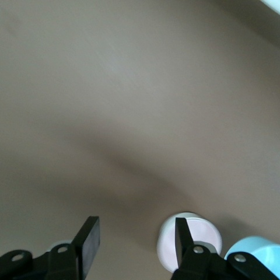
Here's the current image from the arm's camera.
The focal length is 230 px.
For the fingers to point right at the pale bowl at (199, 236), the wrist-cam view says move down.
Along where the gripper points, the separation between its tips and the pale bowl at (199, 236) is 30.0 cm.
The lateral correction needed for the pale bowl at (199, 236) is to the right.
